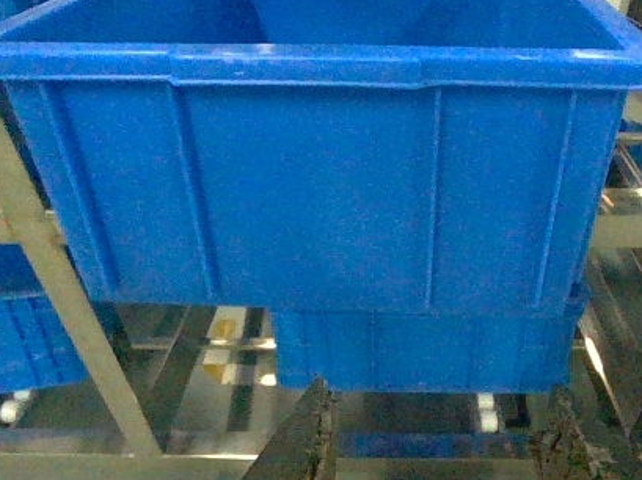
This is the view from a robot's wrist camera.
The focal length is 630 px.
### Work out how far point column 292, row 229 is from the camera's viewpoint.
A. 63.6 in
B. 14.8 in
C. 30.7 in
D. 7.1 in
B.

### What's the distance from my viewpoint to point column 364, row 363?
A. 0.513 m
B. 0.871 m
B.

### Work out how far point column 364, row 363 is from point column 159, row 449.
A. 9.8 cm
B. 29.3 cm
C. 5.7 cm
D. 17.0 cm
B.

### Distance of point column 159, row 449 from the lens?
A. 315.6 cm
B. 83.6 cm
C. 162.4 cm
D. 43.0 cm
B.

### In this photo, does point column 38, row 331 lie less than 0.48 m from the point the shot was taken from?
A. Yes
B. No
B.

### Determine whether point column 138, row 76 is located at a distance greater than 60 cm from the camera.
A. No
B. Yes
A.

